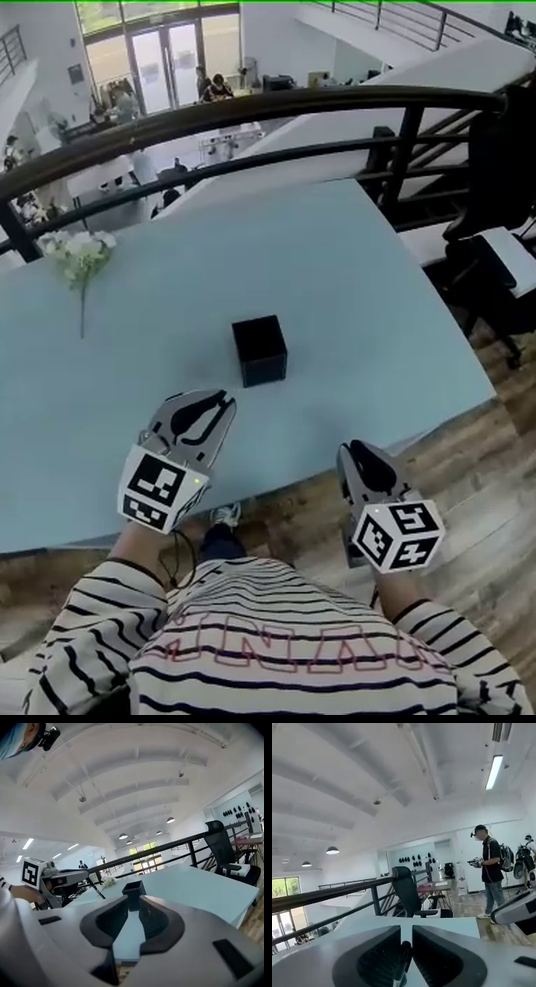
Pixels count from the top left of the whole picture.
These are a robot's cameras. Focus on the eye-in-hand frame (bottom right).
Can you tell how far point 349,821 is from the camera? (Unit: m)
It's about 5.25 m away.

If I drew a straight line from point 506,812 to point 351,790, how long would it be? (Unit: m)
roughly 5.15 m

Looking at this photo, would you say point 355,786 is nearer to the camera than point 353,870? (yes/no)
yes

Is point 364,810 nearer to the point the photo was taken from than point 328,793? (yes/no)
no

How far off is point 506,812 from whoever took this picture? (Unit: m)
Around 3.16 m.

How much distance lies between point 353,870 and point 364,810, point to point? (Unit: m)
2.91 m or so.

the depth at point 351,790? (Unit: m)
3.46 m from the camera.

Point 355,786 to point 349,821, how far? (Unit: m)
Around 2.27 m, point to point.

